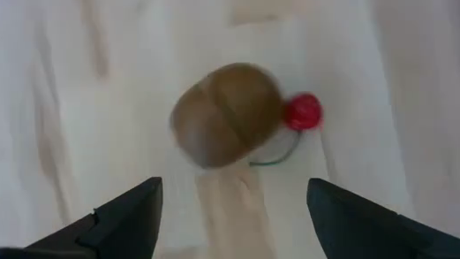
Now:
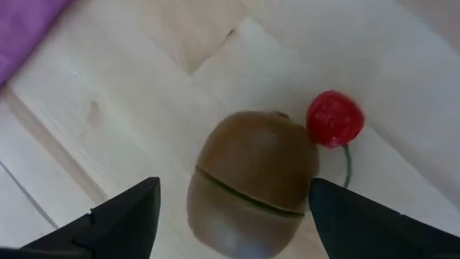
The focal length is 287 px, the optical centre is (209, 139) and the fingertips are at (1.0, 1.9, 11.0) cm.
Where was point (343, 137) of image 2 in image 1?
[302, 124]
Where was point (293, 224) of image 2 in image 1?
[243, 151]
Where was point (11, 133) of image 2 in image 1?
out of view
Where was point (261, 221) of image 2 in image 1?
[226, 134]
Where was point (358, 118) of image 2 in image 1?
[318, 119]
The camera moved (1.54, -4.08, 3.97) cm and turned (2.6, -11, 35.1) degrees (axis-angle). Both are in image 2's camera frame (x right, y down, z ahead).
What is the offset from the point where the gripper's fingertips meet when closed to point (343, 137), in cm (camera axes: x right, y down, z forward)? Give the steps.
In image 1: (302, 124)
Lens distortion: small
With the camera's turn undone = (302, 124) rotated by (-2.6, 11, -35.1) degrees = (339, 64)
Parallax in y = 64 - 137 = -73 px
Pixels from centre = 64 - 139 = -75 px
Depth = (focal length * move down - pixels from centre * move ahead) / parallax = (287 * (-4.08) - (-75) * 3.97) / (-73) = (-1170.96 - (-297.75)) / (-73) = -873.21 / (-73) = 12.0 cm
Right of the camera = (x - centre x) * depth / focal length = (343 - 209) * 12.0 / 287 = 5.6 cm
Down from the camera = (y - centre y) * depth / focal length = (137 - 139) * 12.0 / 287 = -0.1 cm
From the fingertips = (right, down, depth) - fingertips = (5.6, -0.1, 12.0) - (1.0, 1.9, 11.0) = (4.6, -2.0, 1.0) cm
Is that point where the fingertips would close? no
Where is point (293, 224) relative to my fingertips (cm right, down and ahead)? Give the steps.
In image 1: (243, 151)
Lens distortion: small
With the camera's turn undone = (243, 151) rotated by (-2.6, 11, -35.1) degrees = (302, 124)
Parallax in y = 124 - 224 = -100 px
Pixels from centre = 124 - 139 = -15 px
Depth = (focal length * move down - pixels from centre * move ahead) / parallax = (287 * (-4.08) - (-15) * 3.97) / (-100) = (-1170.96 - (-59.55)) / (-100) = -1111.41 / (-100) = 11.1 cm
Right of the camera = (x - centre x) * depth / focal length = (293 - 209) * 11.1 / 287 = 3.2 cm
Down from the camera = (y - centre y) * depth / focal length = (224 - 139) * 11.1 / 287 = 3.3 cm
From the fingertips = (right, down, depth) - fingertips = (3.2, 3.3, 11.1) - (1.0, 1.9, 11.0) = (2.2, 1.4, 0.1) cm
Is that point where the fingertips would close? maybe
